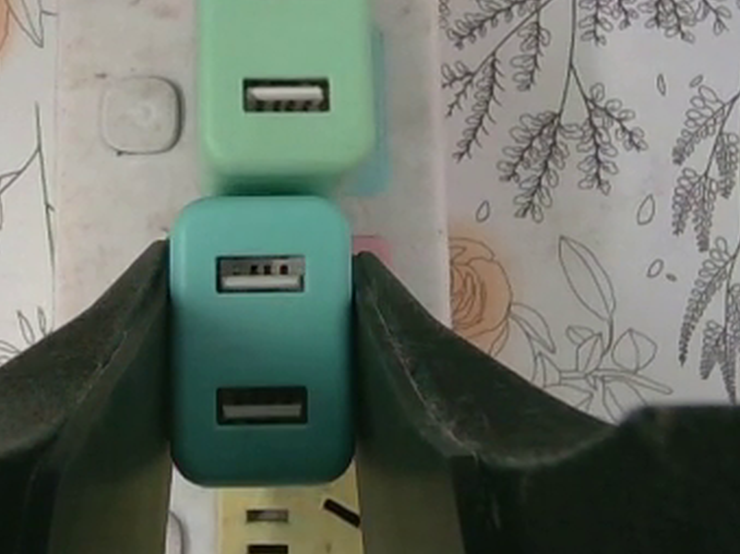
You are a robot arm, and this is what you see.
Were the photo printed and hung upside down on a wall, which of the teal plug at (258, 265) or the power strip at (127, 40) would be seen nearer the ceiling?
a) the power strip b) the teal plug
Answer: b) the teal plug
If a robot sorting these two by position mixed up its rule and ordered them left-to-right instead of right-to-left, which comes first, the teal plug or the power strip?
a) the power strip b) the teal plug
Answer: a) the power strip
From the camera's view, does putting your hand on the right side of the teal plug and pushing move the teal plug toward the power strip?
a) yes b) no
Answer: a) yes
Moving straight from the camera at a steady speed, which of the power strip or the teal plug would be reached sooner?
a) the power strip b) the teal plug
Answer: b) the teal plug
